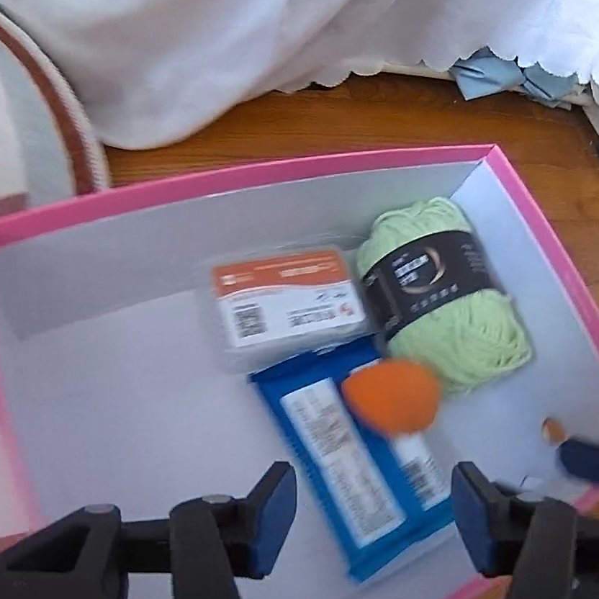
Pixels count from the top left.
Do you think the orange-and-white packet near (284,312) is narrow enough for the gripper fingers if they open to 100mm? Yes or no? Yes.
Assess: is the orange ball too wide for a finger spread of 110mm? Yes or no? No.
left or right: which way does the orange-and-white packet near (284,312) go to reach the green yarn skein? Right.
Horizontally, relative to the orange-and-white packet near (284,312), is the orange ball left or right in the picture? Right.
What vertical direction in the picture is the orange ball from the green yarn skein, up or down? Down.
